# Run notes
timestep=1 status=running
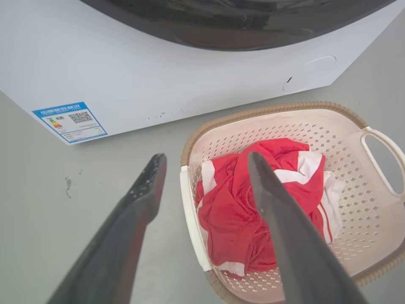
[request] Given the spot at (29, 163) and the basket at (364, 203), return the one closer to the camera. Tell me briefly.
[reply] The basket at (364, 203), I think.
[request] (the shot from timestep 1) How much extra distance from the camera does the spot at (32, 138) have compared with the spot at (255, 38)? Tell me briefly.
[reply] About 21.3 cm further away.
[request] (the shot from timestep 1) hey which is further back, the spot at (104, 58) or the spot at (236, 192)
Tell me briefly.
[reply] the spot at (236, 192)
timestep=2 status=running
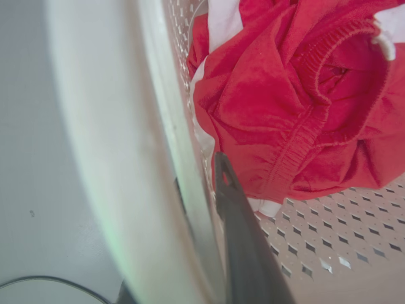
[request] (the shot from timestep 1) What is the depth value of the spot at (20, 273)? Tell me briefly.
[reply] Approximately 35.0 cm.
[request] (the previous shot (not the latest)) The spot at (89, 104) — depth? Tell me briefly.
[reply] I'd estimate 31.5 cm.
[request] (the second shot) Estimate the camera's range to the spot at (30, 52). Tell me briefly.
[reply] I'd say 38.9 cm.
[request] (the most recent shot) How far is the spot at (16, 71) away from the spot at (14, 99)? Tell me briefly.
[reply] Best guess: 5.5 cm.
